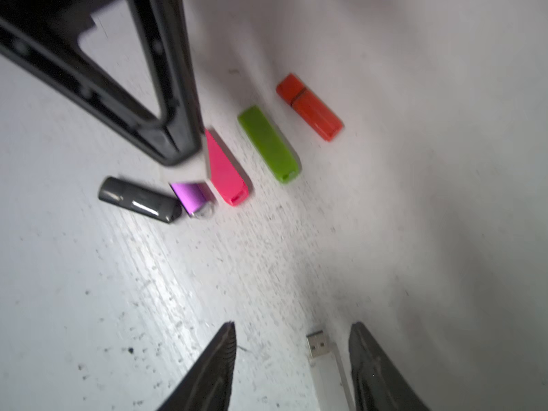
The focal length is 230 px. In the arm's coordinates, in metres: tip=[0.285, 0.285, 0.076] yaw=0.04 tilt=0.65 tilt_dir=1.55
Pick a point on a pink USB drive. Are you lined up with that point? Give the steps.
Pink USB drive: at (229, 183)
Where the gripper would land if lowered straight down: (288, 301)
Error right in the image ≈ -0.042 m
Error up in the image ≈ 0.074 m
Image right, in the arm's axes = (cos(yaw), sin(yaw)) = (cos(0.04), sin(0.04)) = (0.999, 0.040)
Image up, in the arm's axes = (-sin(yaw), cos(yaw)) = (-0.040, 0.999)
Move = error right × image right + error up × image up = -0.042 × (0.999, 0.040) + 0.074 × (-0.040, 0.999) = (-0.045, 0.072) m
New position = tip + move = (0.285, 0.285) + (-0.045, 0.072) = (0.240, 0.357) m
Distance to move = √((-0.045)² + 0.072²) = 0.085 m
Lined up (within 0.02 m)? 0.085 ≥ 0.02, so no
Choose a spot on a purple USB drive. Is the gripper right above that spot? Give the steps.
Purple USB drive: at (197, 204)
Where the gripper would land if lowered straight down: (288, 301)
Error right in the image ≈ -0.064 m
Error up in the image ≈ 0.060 m
Image right, in the arm's axes = (cos(yaw), sin(yaw)) = (cos(0.04), sin(0.04)) = (0.999, 0.040)
Image up, in the arm's axes = (-sin(yaw), cos(yaw)) = (-0.040, 0.999)
Move = error right × image right + error up × image up = -0.064 × (0.999, 0.040) + 0.060 × (-0.040, 0.999) = (-0.066, 0.057) m
New position = tip + move = (0.285, 0.285) + (-0.066, 0.057) = (0.219, 0.342) m
Distance to move = √((-0.066)² + 0.057²) = 0.087 m
Lined up (within 0.02 m)? 0.087 ≥ 0.02, so no
